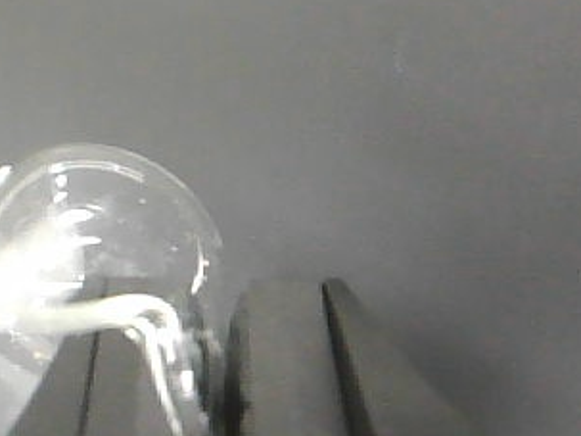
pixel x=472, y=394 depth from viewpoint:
36.4 cm
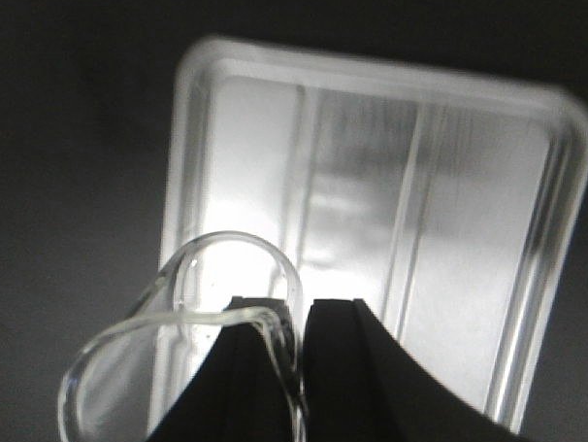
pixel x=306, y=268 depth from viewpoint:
19.6 cm
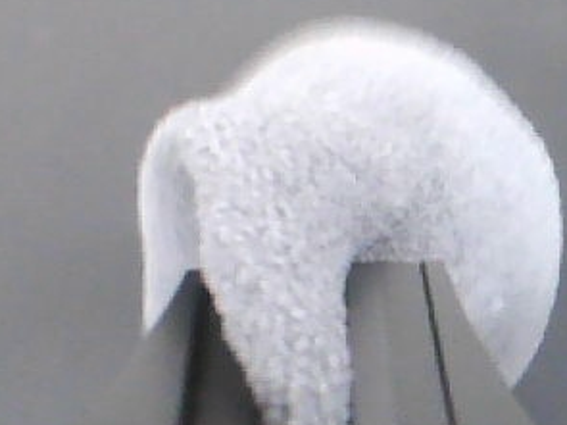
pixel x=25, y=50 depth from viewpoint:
42.1 cm
